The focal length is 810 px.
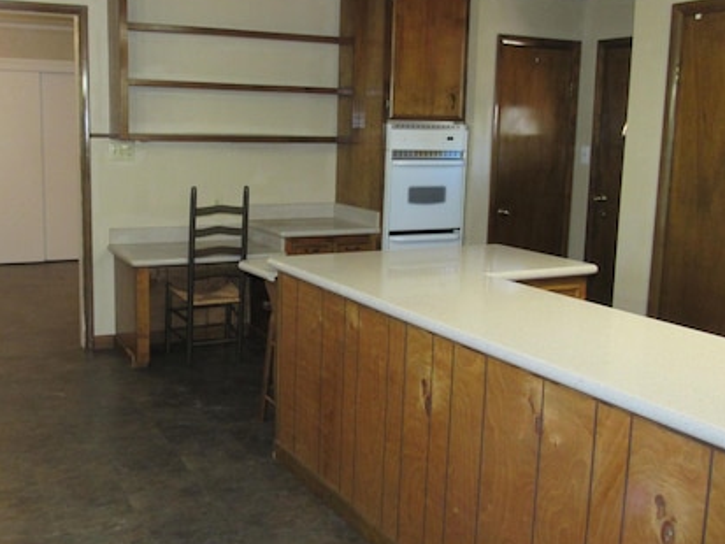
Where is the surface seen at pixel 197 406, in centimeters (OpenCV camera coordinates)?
(-87, 70, 422)

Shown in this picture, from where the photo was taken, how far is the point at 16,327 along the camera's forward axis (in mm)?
5643

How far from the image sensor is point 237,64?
5.39m

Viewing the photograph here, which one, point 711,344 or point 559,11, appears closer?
point 711,344

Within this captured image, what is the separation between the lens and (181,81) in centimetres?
505

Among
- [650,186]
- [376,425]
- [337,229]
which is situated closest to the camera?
[376,425]

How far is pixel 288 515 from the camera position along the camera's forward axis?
3.06 metres

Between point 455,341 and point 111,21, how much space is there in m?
3.55

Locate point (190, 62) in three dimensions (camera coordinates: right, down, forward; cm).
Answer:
(-112, -137, 522)

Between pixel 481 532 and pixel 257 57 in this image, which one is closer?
pixel 481 532

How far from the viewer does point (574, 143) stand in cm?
604

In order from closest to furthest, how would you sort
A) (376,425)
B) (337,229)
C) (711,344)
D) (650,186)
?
(711,344)
(376,425)
(650,186)
(337,229)

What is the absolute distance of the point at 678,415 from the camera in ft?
5.52

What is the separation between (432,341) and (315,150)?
3.58m

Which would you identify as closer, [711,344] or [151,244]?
[711,344]

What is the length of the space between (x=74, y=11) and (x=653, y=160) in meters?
3.45

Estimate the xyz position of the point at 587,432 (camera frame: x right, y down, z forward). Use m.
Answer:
(0.52, 0.37, 1.94)

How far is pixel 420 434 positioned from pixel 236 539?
83 cm

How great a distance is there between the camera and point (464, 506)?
237 cm

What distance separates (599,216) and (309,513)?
368 centimetres

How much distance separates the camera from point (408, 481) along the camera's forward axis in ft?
8.60

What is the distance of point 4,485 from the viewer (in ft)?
10.5

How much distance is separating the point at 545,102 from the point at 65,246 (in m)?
5.14
